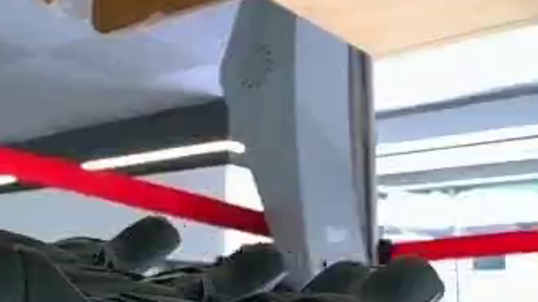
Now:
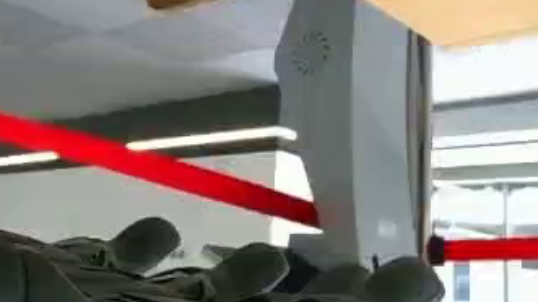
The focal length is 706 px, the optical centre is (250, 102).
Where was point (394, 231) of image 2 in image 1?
[342, 237]
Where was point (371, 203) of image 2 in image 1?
[319, 211]
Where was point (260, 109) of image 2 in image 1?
[207, 124]
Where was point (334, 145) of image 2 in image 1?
[282, 154]
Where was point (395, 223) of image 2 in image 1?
[343, 229]
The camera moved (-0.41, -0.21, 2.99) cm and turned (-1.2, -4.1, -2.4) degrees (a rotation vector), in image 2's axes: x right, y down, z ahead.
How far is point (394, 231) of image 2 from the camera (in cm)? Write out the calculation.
Match in image 1: (342, 237)
Lens distortion: small
Without the rotation = (342, 237) rotated by (1.2, 4.1, 2.4) degrees = (388, 228)
Parallax in x = 388 - 394 = -6 px, too small to triangulate
Depth: about 134.4 cm
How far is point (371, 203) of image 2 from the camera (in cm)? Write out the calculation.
Match in image 1: (319, 211)
Lens distortion: small
Without the rotation = (319, 211) rotated by (1.2, 4.1, 2.4) degrees = (366, 201)
Parallax in x = 366 - 371 = -5 px, too small to triangulate
Depth: about 131.2 cm
